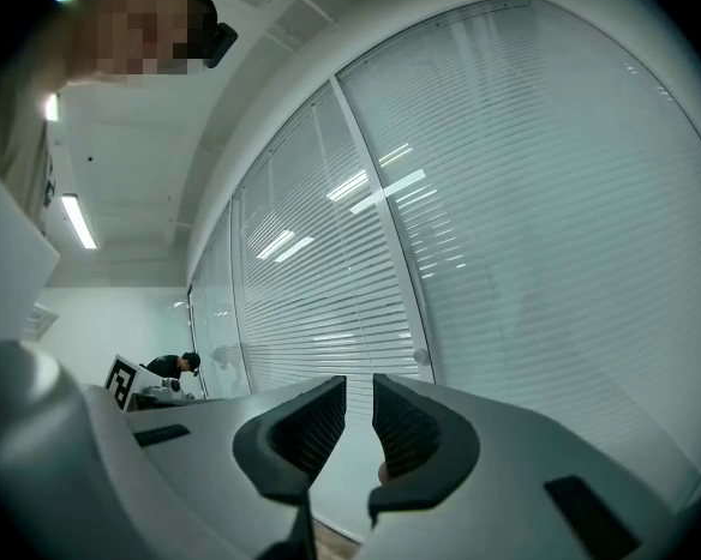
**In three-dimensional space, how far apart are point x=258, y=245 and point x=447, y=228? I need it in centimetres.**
About 89.1 centimetres.

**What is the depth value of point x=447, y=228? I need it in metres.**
About 0.374 metres.

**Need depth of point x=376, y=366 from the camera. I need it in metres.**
About 0.466 metres.

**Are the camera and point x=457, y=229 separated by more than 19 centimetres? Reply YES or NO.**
YES.

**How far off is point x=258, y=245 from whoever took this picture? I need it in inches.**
About 35.8 inches.

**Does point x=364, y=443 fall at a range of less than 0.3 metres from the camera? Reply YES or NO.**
NO.

